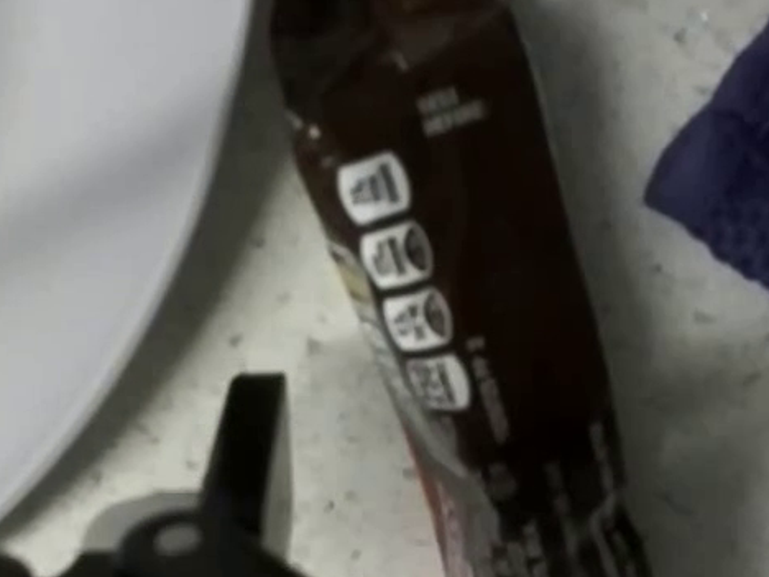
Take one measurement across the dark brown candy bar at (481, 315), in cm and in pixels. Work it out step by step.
Actual size ≈ 2.8 cm
Edges: (370, 343), (585, 289)
Apparent size = sqrt((585 - 370)^2 + (343 - 289)^2) = 222 px
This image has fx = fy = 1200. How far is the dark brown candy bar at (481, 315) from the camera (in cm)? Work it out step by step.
Depth = focal length * actual size / apparent size = 1200 * 2.8 / 222 = 15.1 cm
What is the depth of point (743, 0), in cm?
15.9
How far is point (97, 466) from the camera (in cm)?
18.6
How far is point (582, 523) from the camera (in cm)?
15.5
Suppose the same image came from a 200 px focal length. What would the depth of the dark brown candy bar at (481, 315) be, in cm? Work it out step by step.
Depth = focal length * actual size / apparent size = 200 * 2.8 / 222 = 2.5 cm
